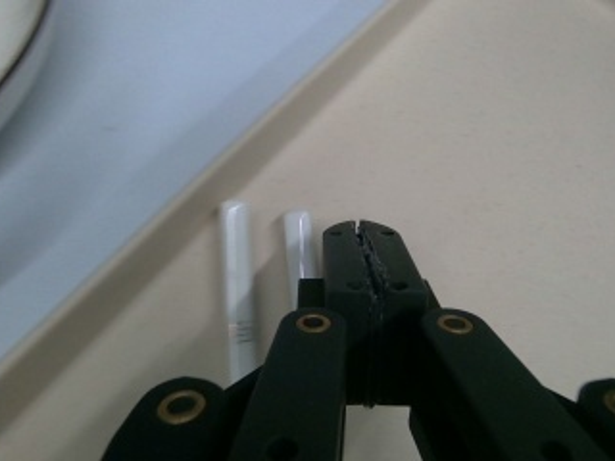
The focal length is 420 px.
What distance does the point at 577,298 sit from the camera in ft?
0.407

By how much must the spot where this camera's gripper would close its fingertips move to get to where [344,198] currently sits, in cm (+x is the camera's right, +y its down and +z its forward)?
(-0.2, -1.7, 1.5)

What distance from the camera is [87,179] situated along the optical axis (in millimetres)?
124

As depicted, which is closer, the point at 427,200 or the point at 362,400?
the point at 362,400

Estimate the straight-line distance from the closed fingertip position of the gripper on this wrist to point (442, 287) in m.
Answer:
0.029

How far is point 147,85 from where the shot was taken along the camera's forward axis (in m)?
0.139

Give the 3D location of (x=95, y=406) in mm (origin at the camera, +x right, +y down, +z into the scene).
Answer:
(-50, 42, 100)

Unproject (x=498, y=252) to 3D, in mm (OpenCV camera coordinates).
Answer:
(59, 7, 127)

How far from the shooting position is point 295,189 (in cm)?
12.7

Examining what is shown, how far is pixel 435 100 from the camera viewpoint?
147 mm

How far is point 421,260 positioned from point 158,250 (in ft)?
0.243

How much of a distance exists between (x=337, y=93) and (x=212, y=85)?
0.042 meters

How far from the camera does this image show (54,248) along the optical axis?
114 millimetres

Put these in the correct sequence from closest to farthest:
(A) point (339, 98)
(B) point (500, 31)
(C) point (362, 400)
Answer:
1. (C) point (362, 400)
2. (A) point (339, 98)
3. (B) point (500, 31)

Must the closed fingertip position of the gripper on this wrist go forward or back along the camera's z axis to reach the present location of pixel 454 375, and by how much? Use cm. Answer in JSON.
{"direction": "back", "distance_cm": 5.5}

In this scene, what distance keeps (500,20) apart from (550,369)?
0.137m

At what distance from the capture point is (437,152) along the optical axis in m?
0.138

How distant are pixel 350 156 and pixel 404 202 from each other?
0.023 m

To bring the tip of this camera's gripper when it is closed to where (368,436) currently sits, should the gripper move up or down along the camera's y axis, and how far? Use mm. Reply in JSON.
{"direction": "down", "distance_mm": 44}

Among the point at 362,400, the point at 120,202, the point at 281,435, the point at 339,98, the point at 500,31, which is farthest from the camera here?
the point at 500,31

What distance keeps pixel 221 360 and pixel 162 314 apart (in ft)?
0.064

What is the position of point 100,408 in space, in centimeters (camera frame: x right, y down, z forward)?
(-4.9, 4.2, 10.0)

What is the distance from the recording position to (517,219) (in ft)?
0.434

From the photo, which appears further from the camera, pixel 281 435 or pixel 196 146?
pixel 196 146

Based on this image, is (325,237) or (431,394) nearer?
(431,394)

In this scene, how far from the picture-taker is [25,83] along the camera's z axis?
11.1cm

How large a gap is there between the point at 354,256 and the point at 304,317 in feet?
0.067
